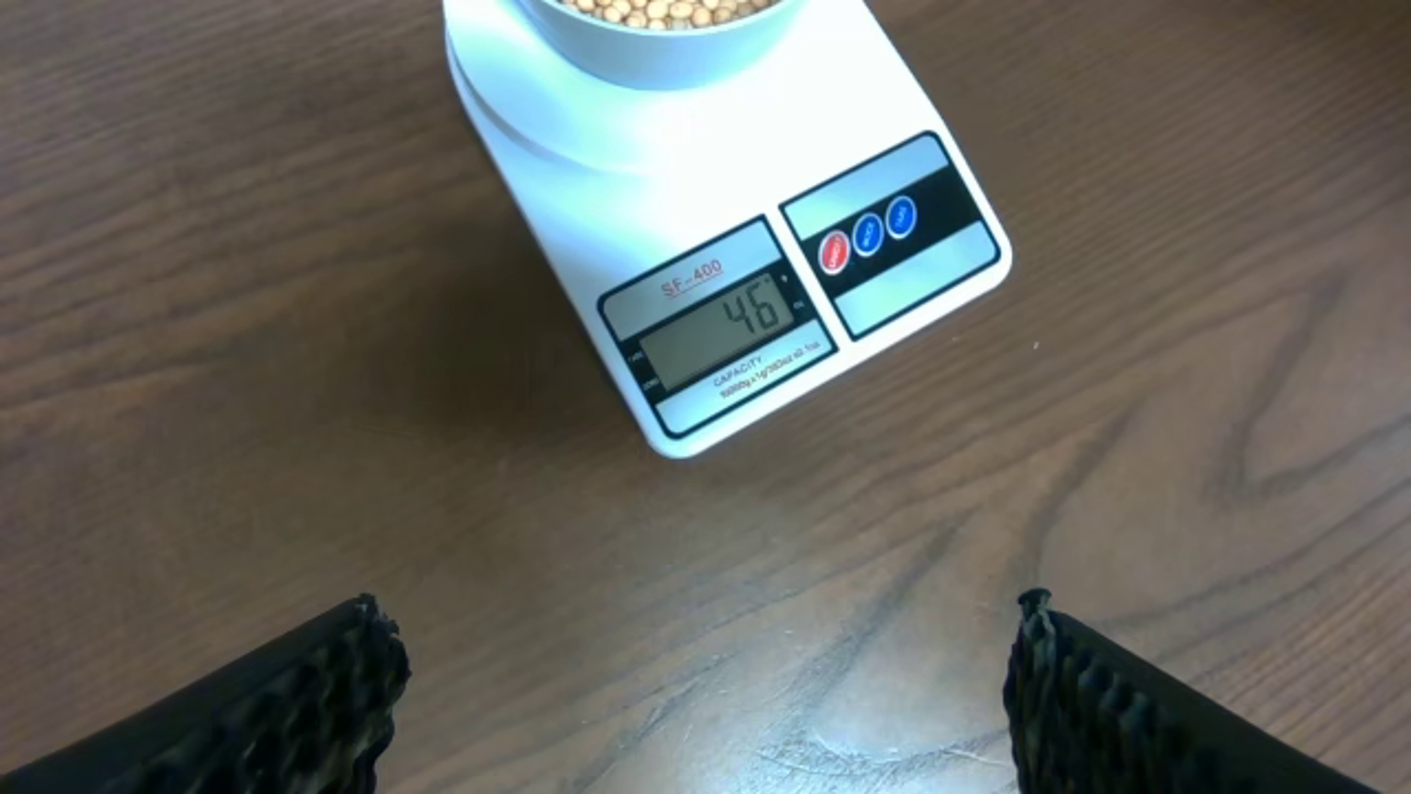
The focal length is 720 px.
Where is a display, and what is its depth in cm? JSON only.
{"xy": [746, 316], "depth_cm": 24.9}
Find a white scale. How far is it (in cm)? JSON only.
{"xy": [757, 208], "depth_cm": 25.2}
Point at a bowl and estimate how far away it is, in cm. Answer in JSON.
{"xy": [633, 56], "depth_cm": 20.7}
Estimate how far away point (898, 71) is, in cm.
26.6
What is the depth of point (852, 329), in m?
0.25
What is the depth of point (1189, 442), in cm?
27.1
